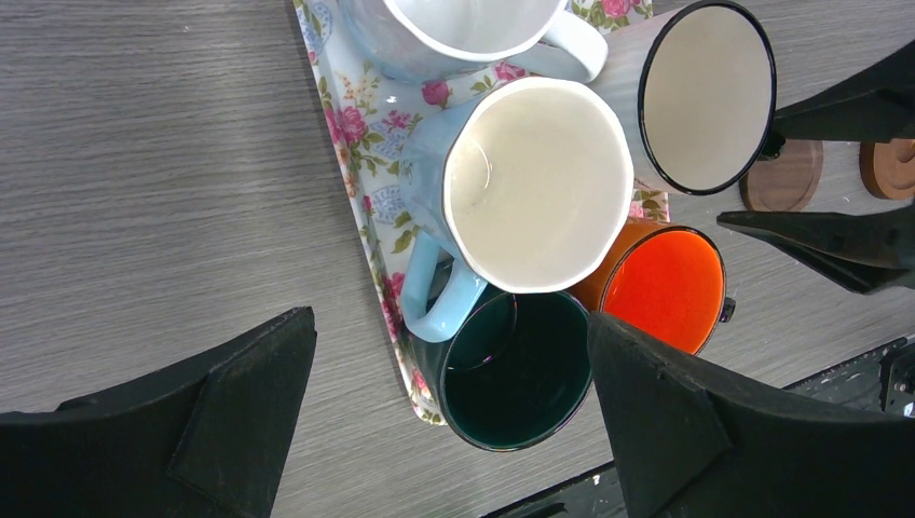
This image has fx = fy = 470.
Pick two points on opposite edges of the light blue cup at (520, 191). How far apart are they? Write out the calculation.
Physical size ~ 10.7 cm
Edges: (416, 237), (626, 146)
Size in pixels = sqrt((626 - 416)**2 + (237 - 146)**2) = 229 px
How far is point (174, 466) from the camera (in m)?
0.07
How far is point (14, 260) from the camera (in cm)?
21.8
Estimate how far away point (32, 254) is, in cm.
22.0
